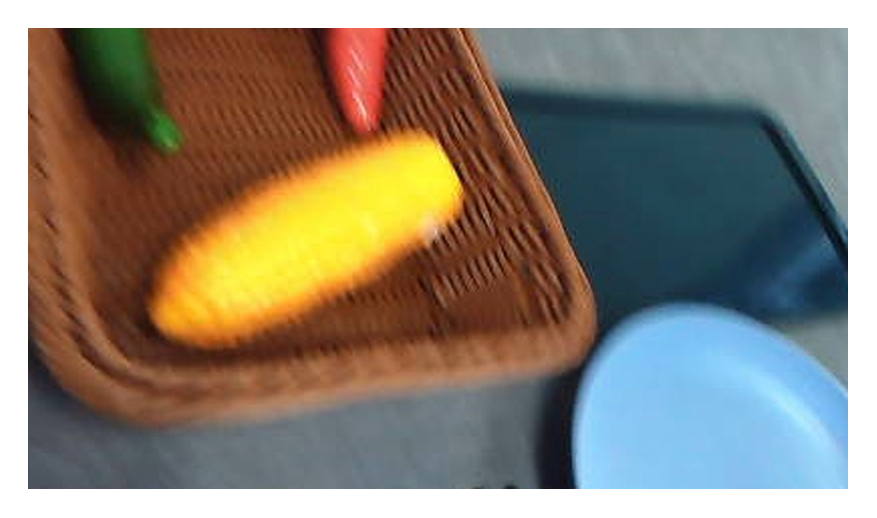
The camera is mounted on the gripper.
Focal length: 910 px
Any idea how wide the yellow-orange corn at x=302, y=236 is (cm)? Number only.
4.9
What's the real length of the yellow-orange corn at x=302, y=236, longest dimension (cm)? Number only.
12.9
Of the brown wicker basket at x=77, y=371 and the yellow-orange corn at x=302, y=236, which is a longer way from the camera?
yellow-orange corn
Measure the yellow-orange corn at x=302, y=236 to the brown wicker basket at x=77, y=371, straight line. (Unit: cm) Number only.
9.4
